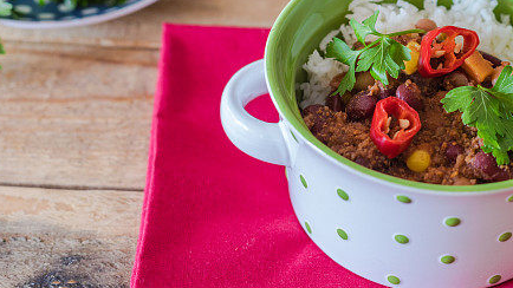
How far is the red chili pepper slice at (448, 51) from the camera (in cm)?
78.8
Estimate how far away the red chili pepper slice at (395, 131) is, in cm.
76.4
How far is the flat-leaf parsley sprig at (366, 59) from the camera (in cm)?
78.2
